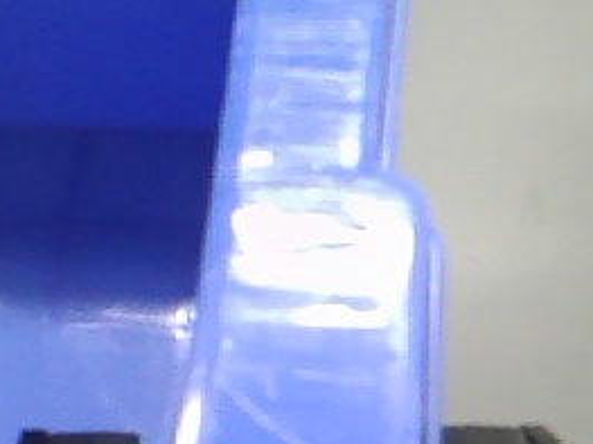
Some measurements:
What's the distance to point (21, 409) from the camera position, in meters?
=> 0.277 m
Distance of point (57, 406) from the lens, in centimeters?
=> 27.5 cm
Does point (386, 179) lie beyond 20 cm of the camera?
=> no
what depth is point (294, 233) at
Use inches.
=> 4.3 in
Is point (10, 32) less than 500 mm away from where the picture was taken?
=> yes
